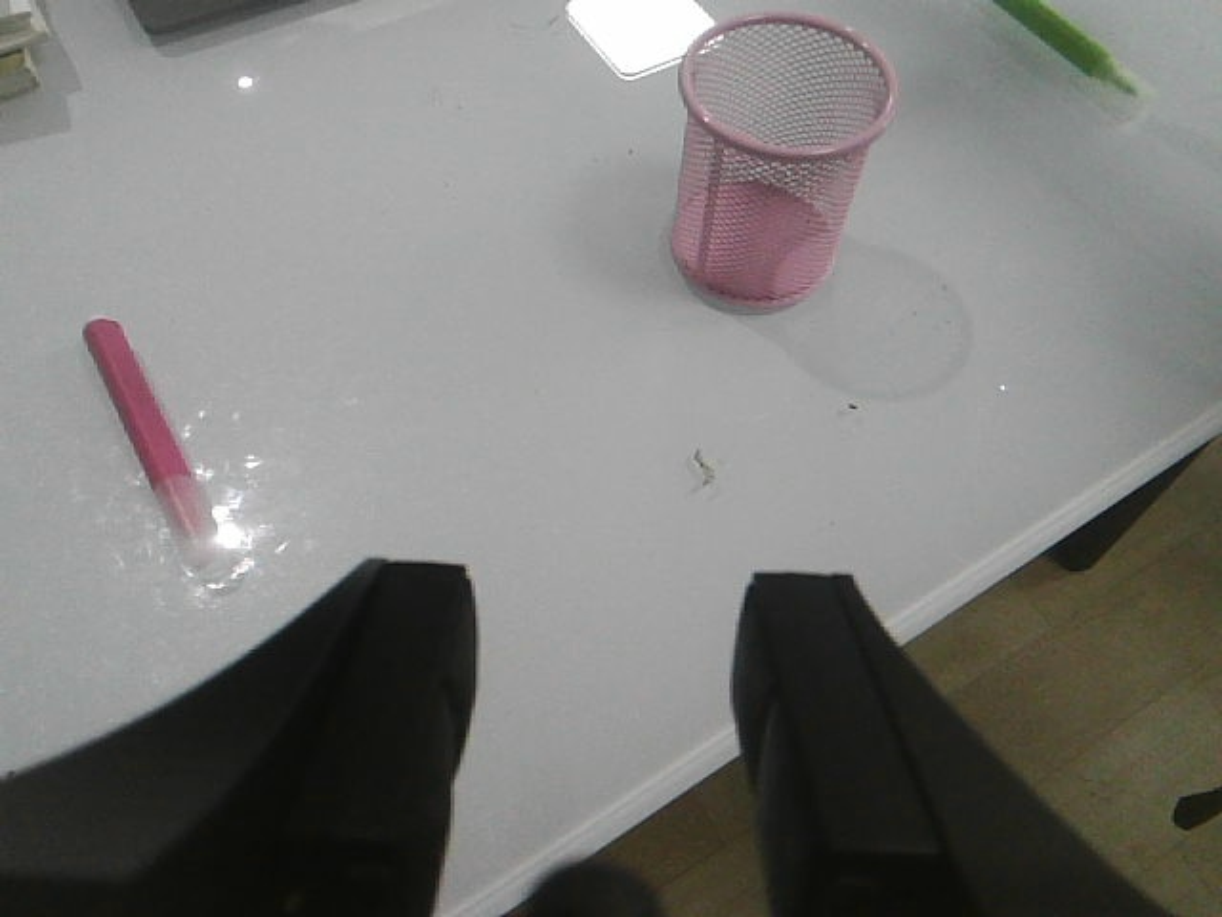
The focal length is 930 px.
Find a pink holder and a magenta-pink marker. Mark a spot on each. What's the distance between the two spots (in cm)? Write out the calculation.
Pink holder: at (787, 90), depth ≈ 42.5 cm
Magenta-pink marker: at (180, 495), depth ≈ 38.2 cm
Gap across the image ≈ 31.1 cm
Depth gap = 42.5 - 38.2 = 4.3 cm
Straight-line distance = √(gap across the image² + depth gap²) = √(31.1² + 4.3²) = 31.4 cm
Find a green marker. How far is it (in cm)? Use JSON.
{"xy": [1096, 67], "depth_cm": 54.3}
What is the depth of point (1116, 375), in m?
0.434
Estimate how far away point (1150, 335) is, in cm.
44.6
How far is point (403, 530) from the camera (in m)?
0.382
